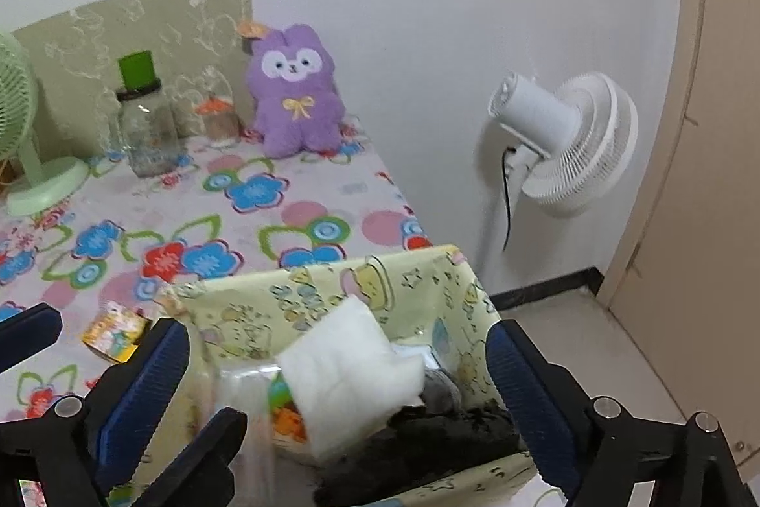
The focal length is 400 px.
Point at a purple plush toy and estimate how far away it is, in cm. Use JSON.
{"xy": [291, 69], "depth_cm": 56.9}
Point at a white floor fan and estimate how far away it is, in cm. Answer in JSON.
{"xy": [578, 133], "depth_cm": 58.8}
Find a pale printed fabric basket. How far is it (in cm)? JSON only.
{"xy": [424, 295], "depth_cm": 26.8}
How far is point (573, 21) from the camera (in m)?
0.69
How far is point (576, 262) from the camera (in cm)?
115.6
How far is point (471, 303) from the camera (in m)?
0.22
